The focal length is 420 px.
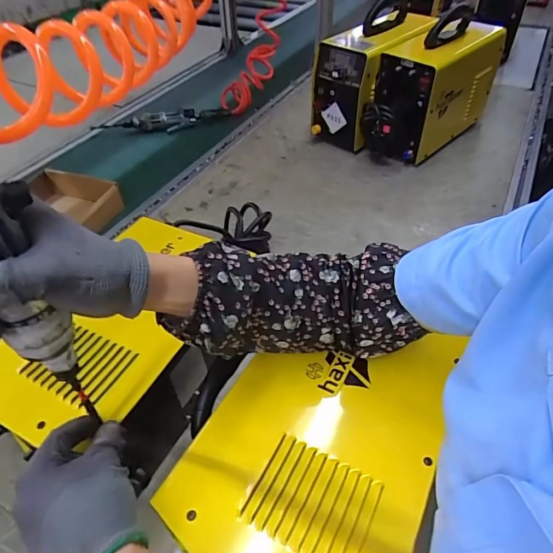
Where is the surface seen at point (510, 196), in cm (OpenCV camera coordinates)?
(46.9, -16.1, 84.5)

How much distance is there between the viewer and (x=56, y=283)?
0.775 feet

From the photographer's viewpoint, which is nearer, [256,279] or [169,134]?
[256,279]

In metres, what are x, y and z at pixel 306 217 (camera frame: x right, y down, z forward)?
(0.058, -0.112, 0.809)

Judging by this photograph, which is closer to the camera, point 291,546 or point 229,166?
point 291,546

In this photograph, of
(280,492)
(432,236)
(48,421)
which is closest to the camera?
(280,492)

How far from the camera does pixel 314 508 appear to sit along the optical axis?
330 mm

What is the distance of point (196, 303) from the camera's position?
12.51 inches

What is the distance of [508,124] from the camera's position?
1.065 metres

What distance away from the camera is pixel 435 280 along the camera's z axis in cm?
32.1

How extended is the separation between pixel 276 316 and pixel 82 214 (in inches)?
27.13

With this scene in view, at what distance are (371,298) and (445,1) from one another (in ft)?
5.623

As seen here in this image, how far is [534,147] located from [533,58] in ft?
3.300

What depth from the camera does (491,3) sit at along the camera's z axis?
121.0 centimetres

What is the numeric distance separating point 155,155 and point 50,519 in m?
0.912

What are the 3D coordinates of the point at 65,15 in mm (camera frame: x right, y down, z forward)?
(-296, -366, 605)

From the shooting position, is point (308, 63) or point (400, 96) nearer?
point (400, 96)

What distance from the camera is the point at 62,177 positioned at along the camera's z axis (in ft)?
2.799

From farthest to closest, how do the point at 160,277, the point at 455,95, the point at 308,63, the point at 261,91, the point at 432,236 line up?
the point at 308,63 > the point at 261,91 > the point at 455,95 > the point at 432,236 > the point at 160,277

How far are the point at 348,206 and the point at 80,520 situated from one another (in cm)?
69.7

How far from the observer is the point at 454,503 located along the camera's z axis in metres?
0.249

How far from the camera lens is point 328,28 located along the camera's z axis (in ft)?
6.353

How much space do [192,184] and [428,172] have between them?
1.668 feet
